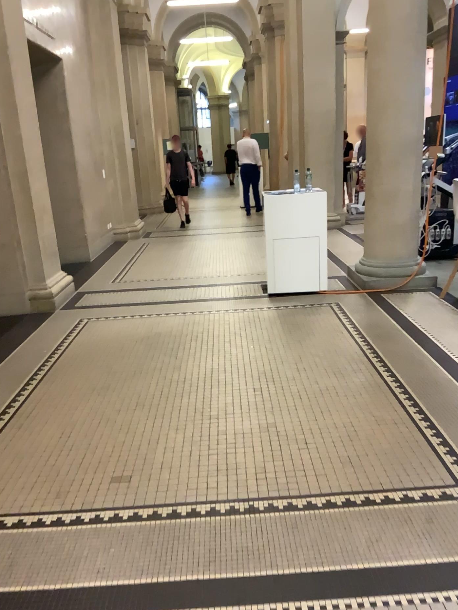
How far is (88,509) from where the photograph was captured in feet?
7.29

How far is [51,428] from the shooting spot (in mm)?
2916

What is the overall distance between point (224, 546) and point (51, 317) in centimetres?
348

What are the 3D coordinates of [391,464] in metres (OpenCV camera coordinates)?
(0.74, 0.73, 2.40)

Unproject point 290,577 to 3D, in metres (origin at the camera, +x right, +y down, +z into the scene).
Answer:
(0.21, 0.94, 1.81)

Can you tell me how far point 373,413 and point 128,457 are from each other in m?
1.32

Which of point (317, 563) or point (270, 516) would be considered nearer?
point (317, 563)

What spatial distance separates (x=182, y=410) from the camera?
119 inches

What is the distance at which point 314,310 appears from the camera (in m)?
4.67

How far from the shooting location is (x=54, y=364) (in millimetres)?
3812

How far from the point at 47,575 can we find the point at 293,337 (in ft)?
8.44

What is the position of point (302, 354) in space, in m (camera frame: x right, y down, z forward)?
(0.52, 0.35, 3.72)

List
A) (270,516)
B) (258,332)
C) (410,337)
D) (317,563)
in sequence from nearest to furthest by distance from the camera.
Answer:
(317,563)
(270,516)
(410,337)
(258,332)

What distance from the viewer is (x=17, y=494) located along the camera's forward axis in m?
2.36

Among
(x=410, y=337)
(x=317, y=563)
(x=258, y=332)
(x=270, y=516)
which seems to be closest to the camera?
(x=317, y=563)

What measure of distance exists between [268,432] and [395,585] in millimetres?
1076

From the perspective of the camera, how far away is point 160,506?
2.21 m

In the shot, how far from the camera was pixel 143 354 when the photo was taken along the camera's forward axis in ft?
12.8

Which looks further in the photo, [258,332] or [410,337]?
[258,332]

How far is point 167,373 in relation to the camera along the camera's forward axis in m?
3.54

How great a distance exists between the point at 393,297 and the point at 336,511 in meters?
3.10

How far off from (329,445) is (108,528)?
3.63 feet
